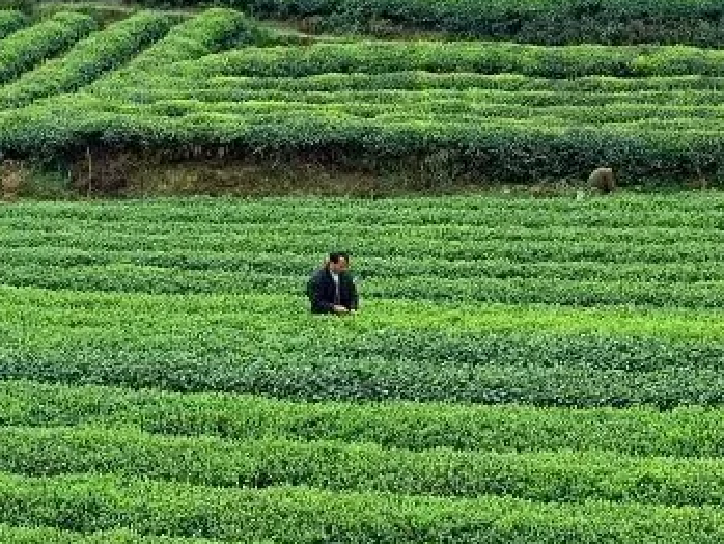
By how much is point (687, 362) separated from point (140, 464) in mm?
6756

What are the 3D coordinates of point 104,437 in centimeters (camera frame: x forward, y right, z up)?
(1558, -271, -174)

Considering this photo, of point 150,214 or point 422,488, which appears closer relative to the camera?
point 422,488

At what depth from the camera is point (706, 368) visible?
1745 cm

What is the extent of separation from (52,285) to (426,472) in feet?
33.9

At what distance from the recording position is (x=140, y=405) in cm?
1669

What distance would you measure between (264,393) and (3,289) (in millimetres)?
6855

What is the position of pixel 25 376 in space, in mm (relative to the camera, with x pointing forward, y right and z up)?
(18327, -4175, -1301)

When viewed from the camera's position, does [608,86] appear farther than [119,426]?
Yes

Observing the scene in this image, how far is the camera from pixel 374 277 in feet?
74.7

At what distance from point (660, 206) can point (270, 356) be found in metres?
10.5

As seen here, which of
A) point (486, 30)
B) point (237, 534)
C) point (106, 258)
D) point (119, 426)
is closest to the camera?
point (237, 534)

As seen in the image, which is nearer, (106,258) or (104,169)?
(106,258)

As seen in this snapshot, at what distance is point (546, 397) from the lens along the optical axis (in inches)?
658

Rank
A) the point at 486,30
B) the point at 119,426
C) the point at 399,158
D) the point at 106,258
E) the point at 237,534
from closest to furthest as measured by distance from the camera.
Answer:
the point at 237,534 < the point at 119,426 < the point at 106,258 < the point at 399,158 < the point at 486,30

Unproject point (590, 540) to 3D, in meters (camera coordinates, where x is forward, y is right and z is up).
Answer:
(12.84, 1.97, -2.33)

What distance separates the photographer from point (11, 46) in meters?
40.3

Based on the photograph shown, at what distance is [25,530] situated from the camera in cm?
1339

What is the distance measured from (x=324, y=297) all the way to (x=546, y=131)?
1104 cm

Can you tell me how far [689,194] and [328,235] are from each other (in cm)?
700

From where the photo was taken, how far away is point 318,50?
3756 centimetres

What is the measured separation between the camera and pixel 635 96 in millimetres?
32283

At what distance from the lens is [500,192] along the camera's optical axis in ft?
97.2
